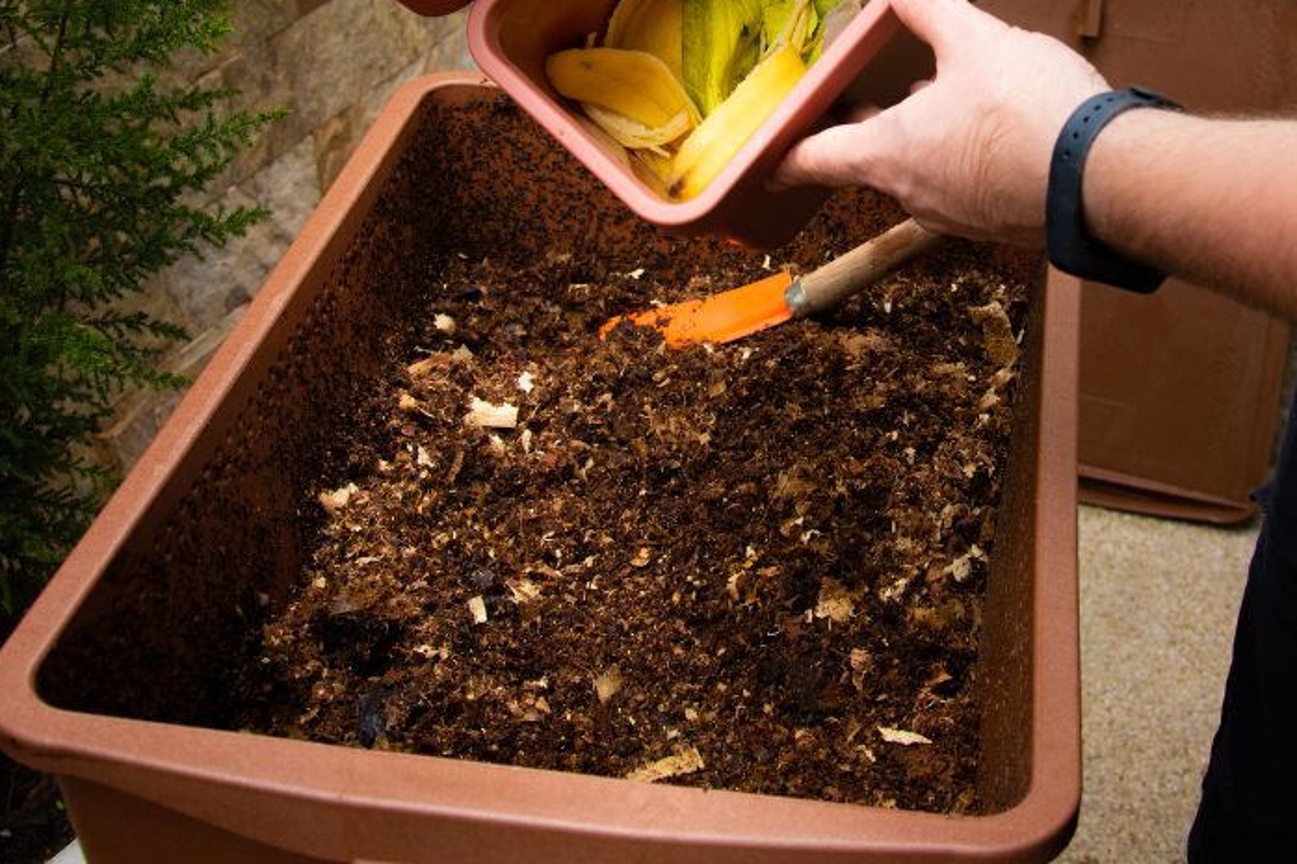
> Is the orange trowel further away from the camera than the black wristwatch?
Yes.
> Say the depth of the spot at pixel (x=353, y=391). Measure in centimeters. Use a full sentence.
The spot at pixel (x=353, y=391) sits 94.8 centimetres from the camera.
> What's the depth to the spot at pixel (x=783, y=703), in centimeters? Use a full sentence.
Along the camera's viewing axis, the spot at pixel (x=783, y=703) is 85.0 centimetres out.
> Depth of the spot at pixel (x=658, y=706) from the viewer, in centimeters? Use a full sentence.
From the lens, the spot at pixel (x=658, y=706) is about 84.7 centimetres away.
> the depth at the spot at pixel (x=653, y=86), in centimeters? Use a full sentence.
From where the picture was taken, the spot at pixel (x=653, y=86) is about 88.3 centimetres away.
